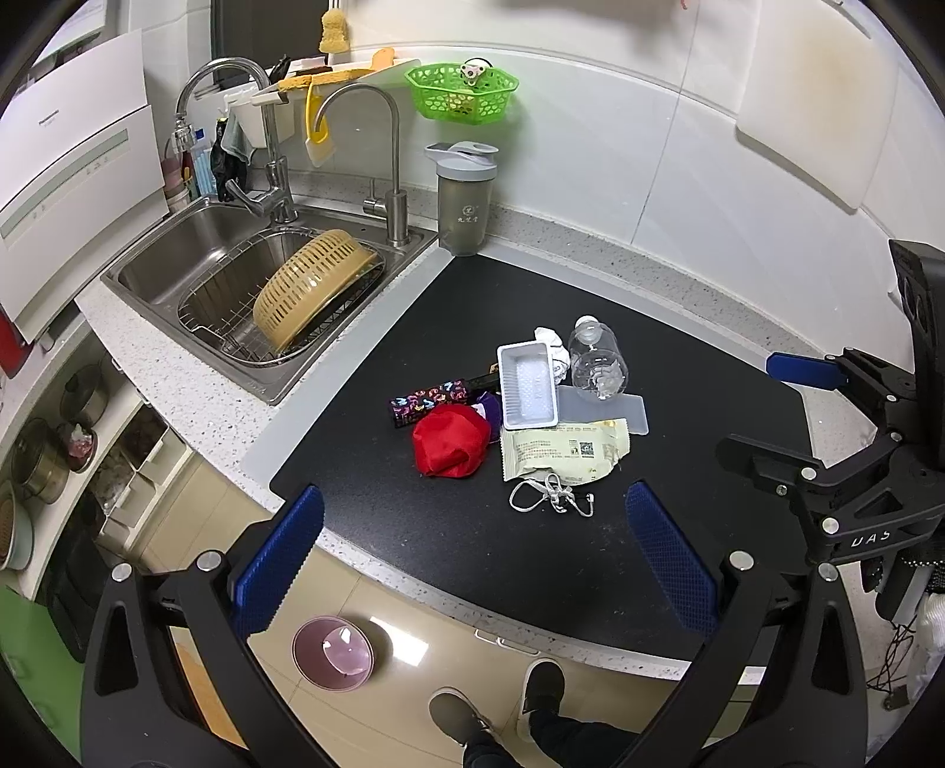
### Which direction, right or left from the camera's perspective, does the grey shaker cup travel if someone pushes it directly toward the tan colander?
left

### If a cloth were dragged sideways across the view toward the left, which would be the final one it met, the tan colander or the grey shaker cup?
the tan colander

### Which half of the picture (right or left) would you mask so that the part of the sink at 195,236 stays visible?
right

